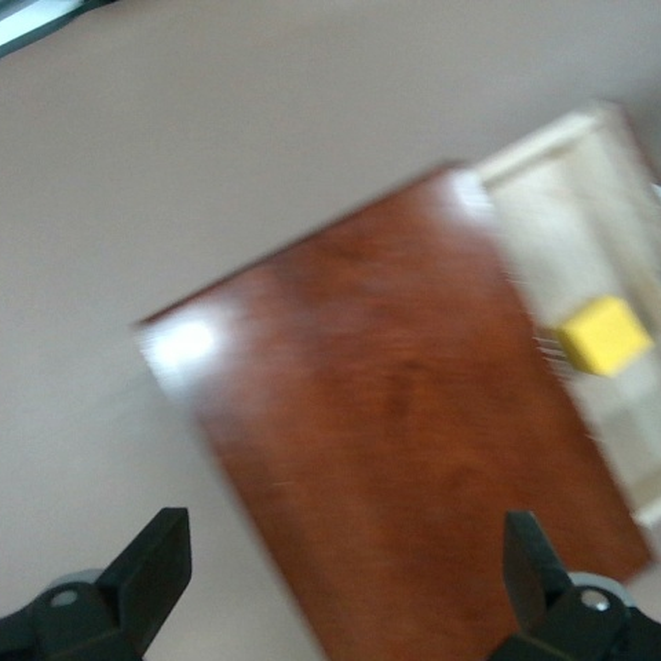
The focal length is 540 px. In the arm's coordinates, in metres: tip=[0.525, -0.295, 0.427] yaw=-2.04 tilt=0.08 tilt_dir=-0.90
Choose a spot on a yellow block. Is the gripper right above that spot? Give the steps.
Yellow block: pixel (603, 336)
Going straight down, the gripper lands at: (356, 416)
Gap right in the picture ≈ 0.207 m
Gap up in the picture ≈ 0.054 m
Picture right, in the arm's axes = (cos(yaw), sin(yaw)) = (cos(-2.04), sin(-2.04)) = (-0.452, -0.892)
Picture up, in the arm's axes = (-sin(yaw), cos(yaw)) = (0.892, -0.452)
Move = gap right × picture right + gap up × picture up = 0.207 × (-0.452, -0.892) + 0.054 × (0.892, -0.452) = (-0.045, -0.209) m
New position = tip + move = (0.525, -0.295) + (-0.045, -0.209) = (0.480, -0.504) m
Distance to move = √((-0.045)² + (-0.209)²) = 0.214 m
Lined up (within 0.02 m)? 0.214 ≥ 0.02, so no
